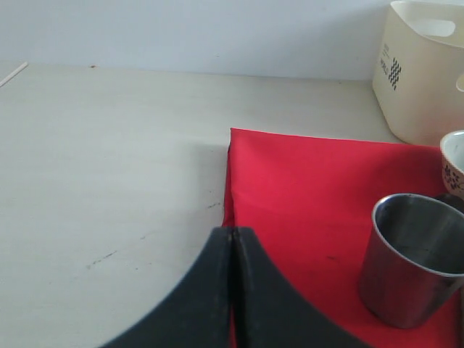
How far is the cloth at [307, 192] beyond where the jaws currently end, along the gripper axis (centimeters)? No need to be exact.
25 cm in the pointing direction.
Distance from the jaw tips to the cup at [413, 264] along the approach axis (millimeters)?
Approximately 90 mm.
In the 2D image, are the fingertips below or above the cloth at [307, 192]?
The fingertips appear below the cloth at [307, 192] in the 2D image.
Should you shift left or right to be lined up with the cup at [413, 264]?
Confirmed: right.
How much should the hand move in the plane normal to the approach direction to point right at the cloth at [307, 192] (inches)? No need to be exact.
Go 3 in to the right and 4 in down.
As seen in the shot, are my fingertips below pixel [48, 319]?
No.
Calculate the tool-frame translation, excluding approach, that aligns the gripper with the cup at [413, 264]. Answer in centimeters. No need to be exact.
To center the cup at [413, 264] on the tool axis, the gripper moves 11 cm to the right and 7 cm down.
